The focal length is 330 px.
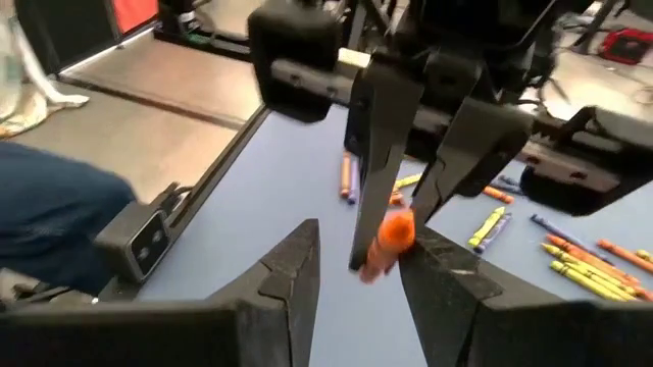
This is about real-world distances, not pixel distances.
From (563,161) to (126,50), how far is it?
2759 mm

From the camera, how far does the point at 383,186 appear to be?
0.133 m

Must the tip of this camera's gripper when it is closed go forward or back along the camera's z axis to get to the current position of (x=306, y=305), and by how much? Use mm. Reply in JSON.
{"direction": "back", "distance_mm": 29}

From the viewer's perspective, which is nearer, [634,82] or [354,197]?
[354,197]

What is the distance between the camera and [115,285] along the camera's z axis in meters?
0.254

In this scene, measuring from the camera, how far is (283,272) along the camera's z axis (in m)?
0.068

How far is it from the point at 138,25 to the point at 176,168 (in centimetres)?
152.5

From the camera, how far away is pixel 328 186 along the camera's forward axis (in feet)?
1.307

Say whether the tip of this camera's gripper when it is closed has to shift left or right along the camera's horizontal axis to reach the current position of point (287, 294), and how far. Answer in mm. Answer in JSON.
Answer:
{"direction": "left", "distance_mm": 17}

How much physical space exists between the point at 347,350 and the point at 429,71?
0.214 metres

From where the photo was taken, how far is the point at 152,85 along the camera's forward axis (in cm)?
201.2

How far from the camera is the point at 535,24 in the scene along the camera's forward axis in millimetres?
130

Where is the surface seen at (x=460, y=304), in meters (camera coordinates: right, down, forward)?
(0.027, 0.024, 0.065)

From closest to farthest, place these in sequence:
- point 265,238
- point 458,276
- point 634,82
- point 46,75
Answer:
1. point 458,276
2. point 265,238
3. point 46,75
4. point 634,82

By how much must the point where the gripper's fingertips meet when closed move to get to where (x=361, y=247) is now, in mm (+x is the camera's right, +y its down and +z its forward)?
(4, 7, 19)

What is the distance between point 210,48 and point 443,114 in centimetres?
57.4

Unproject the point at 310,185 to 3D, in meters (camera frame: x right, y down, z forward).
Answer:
(-0.015, 0.004, 0.395)

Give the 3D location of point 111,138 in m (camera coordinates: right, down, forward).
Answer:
(-1.022, -0.210, 1.588)

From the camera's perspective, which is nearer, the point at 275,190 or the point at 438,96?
the point at 438,96

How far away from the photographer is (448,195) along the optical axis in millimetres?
132

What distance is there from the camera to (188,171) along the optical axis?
4.902 feet

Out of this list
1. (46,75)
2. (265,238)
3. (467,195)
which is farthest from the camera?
(46,75)

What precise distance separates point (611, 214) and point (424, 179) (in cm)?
46.4

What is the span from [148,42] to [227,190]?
2.621 meters

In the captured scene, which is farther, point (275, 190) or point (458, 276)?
point (275, 190)

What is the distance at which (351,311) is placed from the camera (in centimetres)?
28.2

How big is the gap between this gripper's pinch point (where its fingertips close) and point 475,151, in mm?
65
